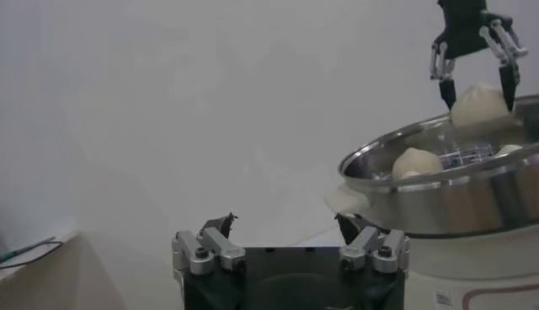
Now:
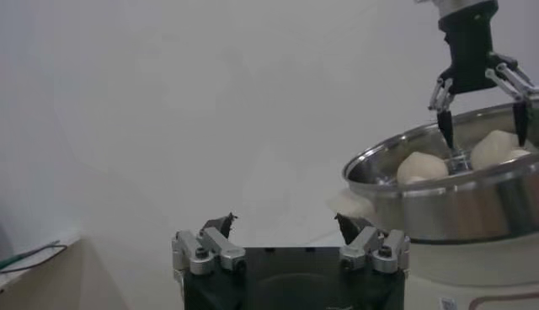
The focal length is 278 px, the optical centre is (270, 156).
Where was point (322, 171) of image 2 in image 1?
[319, 168]
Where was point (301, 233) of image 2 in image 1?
[297, 230]
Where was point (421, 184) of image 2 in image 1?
[416, 178]
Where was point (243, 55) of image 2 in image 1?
[240, 51]
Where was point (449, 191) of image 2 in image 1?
[444, 185]
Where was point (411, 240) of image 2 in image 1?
[406, 234]
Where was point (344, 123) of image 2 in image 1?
[341, 120]
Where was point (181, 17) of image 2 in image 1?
[177, 13]
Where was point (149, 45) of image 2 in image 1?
[145, 41]
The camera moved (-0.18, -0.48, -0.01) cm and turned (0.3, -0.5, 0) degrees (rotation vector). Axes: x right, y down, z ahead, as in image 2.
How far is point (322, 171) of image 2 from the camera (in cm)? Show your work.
In image 1: (319, 168)
Lens distortion: small
With the camera's turn undone = (319, 168) rotated by (-0.3, 0.5, 0) degrees = (322, 169)
Shift in y = 169 - 171 = -2 px, too small to triangulate
Depth ≈ 71.9 cm
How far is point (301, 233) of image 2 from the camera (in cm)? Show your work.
In image 1: (297, 230)
Lens distortion: small
With the camera's turn undone = (297, 230) rotated by (-0.3, 0.5, 0) degrees = (299, 232)
Shift in x = 299 - 301 = -2 px, too small to triangulate
Depth ≈ 74.1 cm
